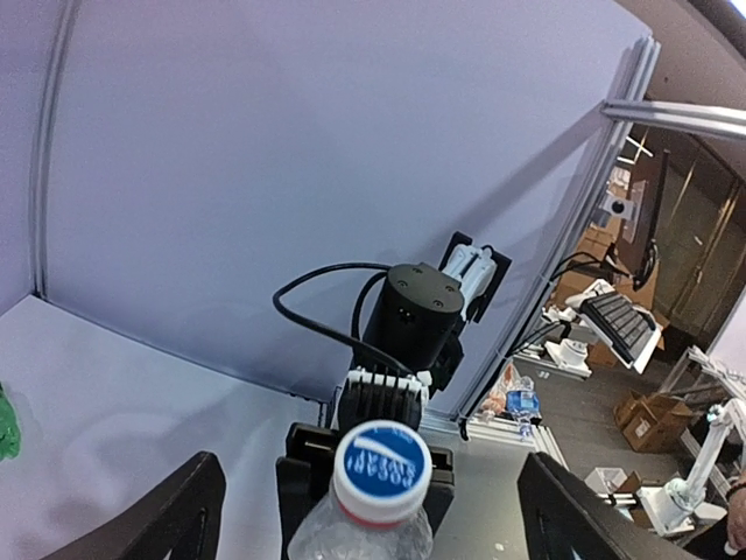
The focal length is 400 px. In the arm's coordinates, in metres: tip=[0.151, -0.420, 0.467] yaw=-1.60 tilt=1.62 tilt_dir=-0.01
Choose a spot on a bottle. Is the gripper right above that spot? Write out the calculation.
Bottle: pixel (371, 518)
Spot straight below the gripper: (354, 504)
Gap right in the image ≈ 0.009 m
Gap up in the image ≈ 0.002 m
Image right, in the arm's axes = (cos(yaw), sin(yaw)) = (cos(-1.60), sin(-1.60)) = (-0.029, -1.000)
Image up, in the arm's axes = (-sin(yaw), cos(yaw)) = (1.000, -0.029)
Move = gap right × image right + gap up × image up = 0.009 × (-0.029, -1.000) + 0.002 × (1.000, -0.029) = (0.002, -0.009) m
New position = tip + move = (0.151, -0.420) + (0.002, -0.009) = (0.153, -0.429) m
Length of the move = √(0.002² + (-0.009)²) = 0.009 m
Lined up (within 0.02 m)? 0.009 < 0.02, so yes
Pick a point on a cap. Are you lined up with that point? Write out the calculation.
Cap: pixel (381, 460)
Spot straight below the gripper: (354, 504)
Gap right in the image ≈ 0.005 m
Gap up in the image ≈ 0.013 m
Image right, in the arm's axes = (cos(yaw), sin(yaw)) = (cos(-1.60), sin(-1.60)) = (-0.029, -1.000)
Image up, in the arm's axes = (-sin(yaw), cos(yaw)) = (1.000, -0.029)
Move = gap right × image right + gap up × image up = 0.005 × (-0.029, -1.000) + 0.013 × (1.000, -0.029) = (0.013, -0.005) m
New position = tip + move = (0.151, -0.420) + (0.013, -0.005) = (0.164, -0.425) m
Length of the move = √(0.013² + (-0.005)²) = 0.014 m
Lined up (within 0.02 m)? 0.014 < 0.02, so yes
